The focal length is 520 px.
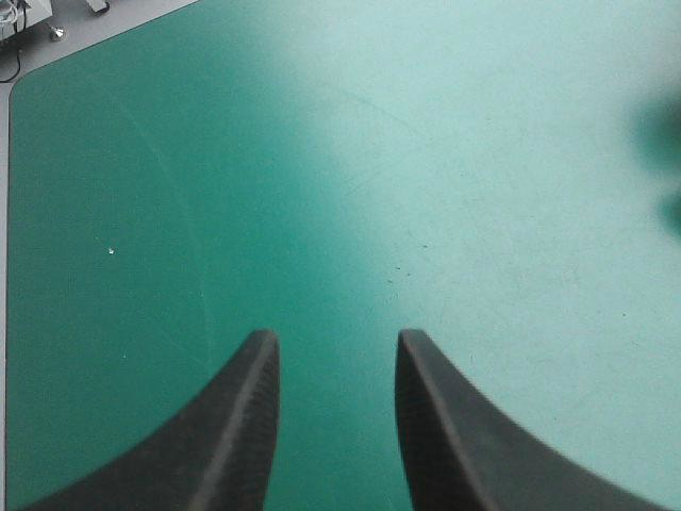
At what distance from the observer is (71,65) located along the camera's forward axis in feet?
2.158

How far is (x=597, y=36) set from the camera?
1.633 feet

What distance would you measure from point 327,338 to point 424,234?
120 mm

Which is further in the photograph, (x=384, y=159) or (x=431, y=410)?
(x=384, y=159)

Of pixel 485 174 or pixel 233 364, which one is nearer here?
pixel 233 364

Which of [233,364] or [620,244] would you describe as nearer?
[233,364]

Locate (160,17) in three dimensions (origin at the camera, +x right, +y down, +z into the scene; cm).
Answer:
(-21.8, -26.2, 65.7)

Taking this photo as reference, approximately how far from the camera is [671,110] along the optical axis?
44.9 centimetres

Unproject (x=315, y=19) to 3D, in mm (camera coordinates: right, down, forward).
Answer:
(-23, -236, 595)

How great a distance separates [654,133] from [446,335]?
0.804 ft

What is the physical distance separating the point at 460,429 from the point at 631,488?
34.4 centimetres

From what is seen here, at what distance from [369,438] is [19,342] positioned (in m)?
0.340

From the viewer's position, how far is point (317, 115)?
1.751 ft

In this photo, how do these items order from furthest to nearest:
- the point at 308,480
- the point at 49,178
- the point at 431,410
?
the point at 49,178
the point at 308,480
the point at 431,410

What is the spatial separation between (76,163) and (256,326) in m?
0.298

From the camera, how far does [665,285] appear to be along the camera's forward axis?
0.390 m

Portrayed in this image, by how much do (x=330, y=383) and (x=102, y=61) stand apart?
48.9 centimetres

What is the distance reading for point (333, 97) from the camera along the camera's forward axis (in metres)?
0.540

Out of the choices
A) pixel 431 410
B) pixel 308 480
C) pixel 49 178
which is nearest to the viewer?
pixel 431 410

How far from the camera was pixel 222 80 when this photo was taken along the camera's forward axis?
1.924 ft

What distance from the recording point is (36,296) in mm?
515

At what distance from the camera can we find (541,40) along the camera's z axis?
1.675ft

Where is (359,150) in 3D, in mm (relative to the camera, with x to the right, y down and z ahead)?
(22, -75, 503)
